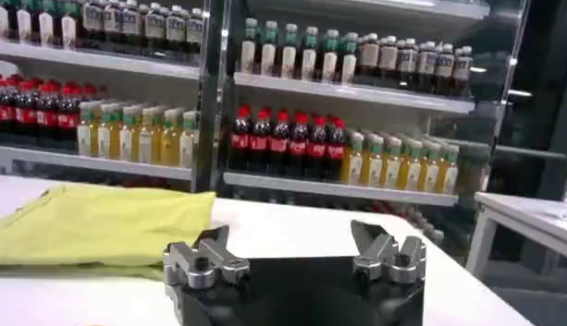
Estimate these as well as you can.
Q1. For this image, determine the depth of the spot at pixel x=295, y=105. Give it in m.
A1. roughly 1.395 m

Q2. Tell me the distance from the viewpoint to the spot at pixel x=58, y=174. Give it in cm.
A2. roughly 127.1 cm

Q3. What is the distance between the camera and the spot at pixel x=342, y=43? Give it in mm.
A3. roughly 1114 mm

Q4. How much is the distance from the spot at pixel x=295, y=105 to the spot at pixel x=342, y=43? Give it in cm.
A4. roughly 36.7 cm

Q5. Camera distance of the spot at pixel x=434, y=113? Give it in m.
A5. roughly 1.450 m

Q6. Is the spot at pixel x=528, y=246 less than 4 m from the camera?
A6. yes

